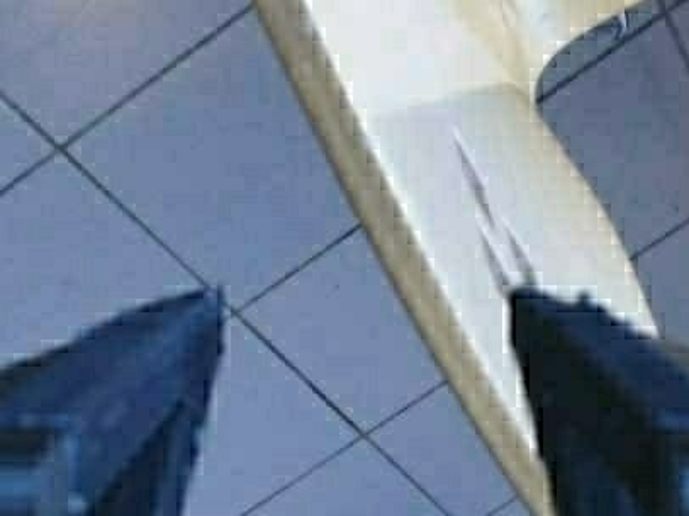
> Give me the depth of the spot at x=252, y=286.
approximately 48.2 inches
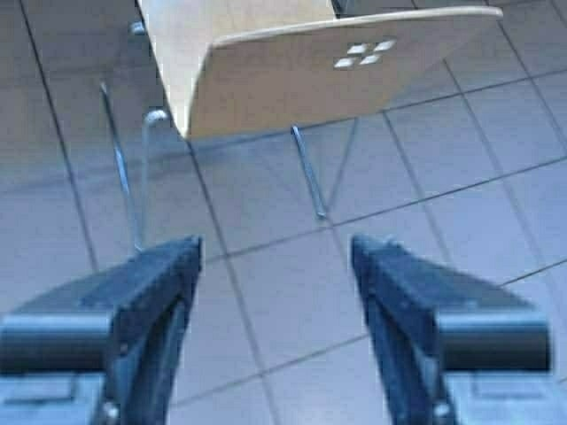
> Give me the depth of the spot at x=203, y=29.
approximately 41.3 inches
